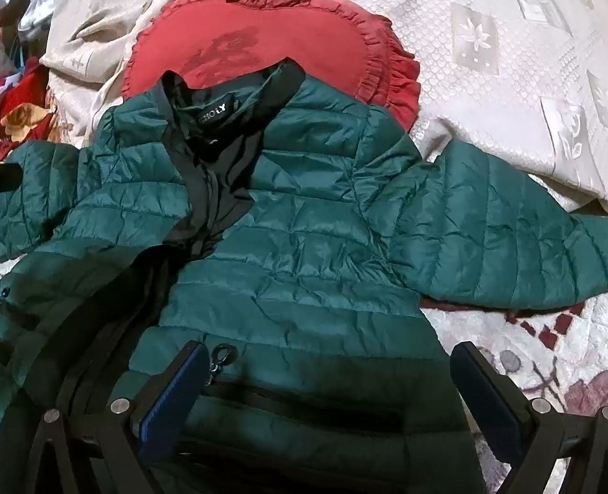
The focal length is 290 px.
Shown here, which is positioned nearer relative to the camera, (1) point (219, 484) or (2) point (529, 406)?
(2) point (529, 406)

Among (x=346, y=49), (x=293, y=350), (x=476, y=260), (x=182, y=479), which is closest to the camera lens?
(x=182, y=479)

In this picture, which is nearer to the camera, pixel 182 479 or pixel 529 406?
pixel 529 406

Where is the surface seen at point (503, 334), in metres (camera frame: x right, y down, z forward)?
(0.195, 0.085, 0.221)

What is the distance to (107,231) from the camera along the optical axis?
282 millimetres

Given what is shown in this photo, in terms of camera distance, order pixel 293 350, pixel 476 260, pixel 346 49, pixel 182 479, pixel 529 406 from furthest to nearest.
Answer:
pixel 346 49 → pixel 476 260 → pixel 293 350 → pixel 182 479 → pixel 529 406

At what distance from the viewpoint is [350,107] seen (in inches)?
11.63

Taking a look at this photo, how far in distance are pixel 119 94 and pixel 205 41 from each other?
244mm

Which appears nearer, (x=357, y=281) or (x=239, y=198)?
(x=357, y=281)

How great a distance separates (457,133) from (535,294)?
217 mm

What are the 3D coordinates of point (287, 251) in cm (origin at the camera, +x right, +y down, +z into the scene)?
(-1.5, 0.4, 26.5)

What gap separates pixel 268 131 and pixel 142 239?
18.0 cm

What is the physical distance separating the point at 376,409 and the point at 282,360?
0.060 metres

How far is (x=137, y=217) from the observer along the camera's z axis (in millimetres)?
298

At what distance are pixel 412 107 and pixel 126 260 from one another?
14.90 inches

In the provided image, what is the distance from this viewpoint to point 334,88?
0.964ft

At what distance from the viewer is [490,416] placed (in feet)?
0.211

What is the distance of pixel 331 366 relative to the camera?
0.154 meters

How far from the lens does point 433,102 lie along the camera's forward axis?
0.331 metres

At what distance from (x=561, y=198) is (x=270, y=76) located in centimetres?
41.7

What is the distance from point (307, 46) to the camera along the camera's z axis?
0.284m

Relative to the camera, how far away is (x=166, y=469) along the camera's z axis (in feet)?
0.301

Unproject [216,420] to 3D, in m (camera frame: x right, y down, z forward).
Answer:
(-0.046, 0.085, 0.119)
